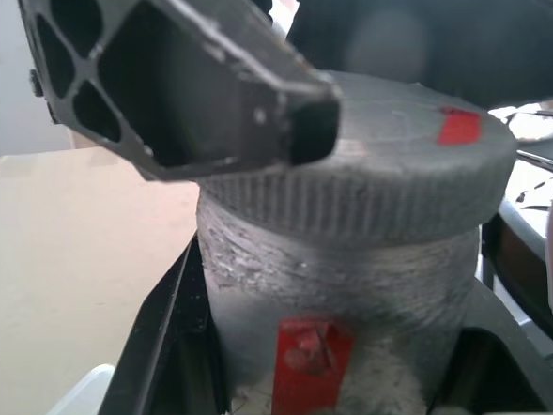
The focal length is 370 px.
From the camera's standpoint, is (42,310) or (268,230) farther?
(42,310)

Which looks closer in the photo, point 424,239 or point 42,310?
point 424,239

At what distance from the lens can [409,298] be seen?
54 millimetres

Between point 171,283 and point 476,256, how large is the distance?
52mm

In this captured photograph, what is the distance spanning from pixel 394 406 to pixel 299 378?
0.018 metres

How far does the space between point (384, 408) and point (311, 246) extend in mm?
32

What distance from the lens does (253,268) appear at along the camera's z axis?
54 millimetres

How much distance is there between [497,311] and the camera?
63 millimetres

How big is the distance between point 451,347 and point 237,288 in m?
0.037

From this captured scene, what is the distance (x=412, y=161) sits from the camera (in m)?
0.051

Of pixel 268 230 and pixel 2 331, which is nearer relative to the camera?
pixel 268 230

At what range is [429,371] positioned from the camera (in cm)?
6.1

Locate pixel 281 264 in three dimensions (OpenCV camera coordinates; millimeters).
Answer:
(1, 8, 53)

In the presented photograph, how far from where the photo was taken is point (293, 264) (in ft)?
0.172

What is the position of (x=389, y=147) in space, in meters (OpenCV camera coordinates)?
(0.016, -0.009, 0.054)

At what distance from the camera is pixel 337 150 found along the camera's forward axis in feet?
0.170

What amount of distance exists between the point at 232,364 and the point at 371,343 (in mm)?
24

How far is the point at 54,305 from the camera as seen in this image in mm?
314

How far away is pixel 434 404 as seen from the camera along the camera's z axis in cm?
6.7

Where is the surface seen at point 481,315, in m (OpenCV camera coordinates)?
(0.034, 0.018, 0.062)

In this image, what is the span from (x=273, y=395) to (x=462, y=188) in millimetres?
43
